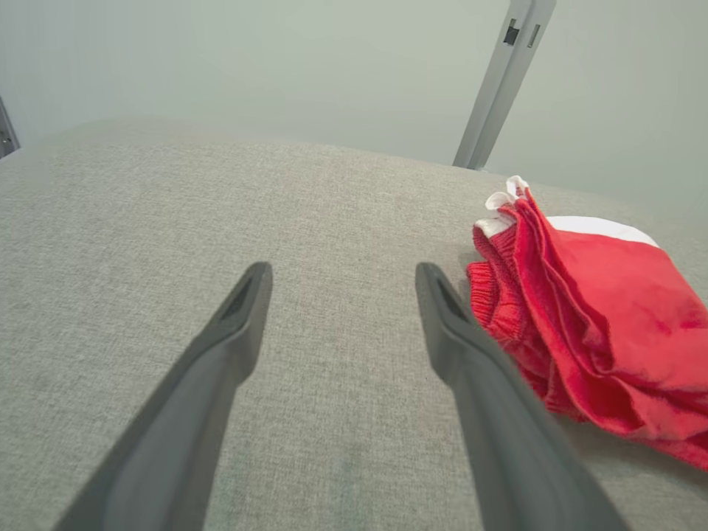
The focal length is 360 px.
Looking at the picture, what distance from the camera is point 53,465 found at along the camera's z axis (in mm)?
128

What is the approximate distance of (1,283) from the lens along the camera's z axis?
0.584 ft

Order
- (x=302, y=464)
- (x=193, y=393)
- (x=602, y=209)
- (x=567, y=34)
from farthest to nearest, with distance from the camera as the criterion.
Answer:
(x=567, y=34), (x=602, y=209), (x=302, y=464), (x=193, y=393)

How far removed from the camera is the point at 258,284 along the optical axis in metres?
0.10

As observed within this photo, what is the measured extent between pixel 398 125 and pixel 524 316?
21.52 inches

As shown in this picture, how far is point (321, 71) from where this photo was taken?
0.59 m

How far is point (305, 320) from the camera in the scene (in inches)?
7.71

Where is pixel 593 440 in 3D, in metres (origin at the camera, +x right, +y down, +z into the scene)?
(0.114, 0.084, 0.176)

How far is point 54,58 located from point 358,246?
2.316 feet

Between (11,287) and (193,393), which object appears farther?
(11,287)

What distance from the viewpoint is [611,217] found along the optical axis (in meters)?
0.36

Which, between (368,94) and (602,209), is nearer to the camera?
(602,209)

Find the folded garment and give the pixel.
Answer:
(613, 324)

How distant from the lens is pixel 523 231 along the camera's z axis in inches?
7.89

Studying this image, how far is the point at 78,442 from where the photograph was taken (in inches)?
5.33

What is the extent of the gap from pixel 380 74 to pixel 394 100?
0.165ft

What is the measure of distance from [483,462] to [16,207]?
303mm

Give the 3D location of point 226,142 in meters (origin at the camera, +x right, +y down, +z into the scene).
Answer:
(-0.123, -0.120, 0.344)
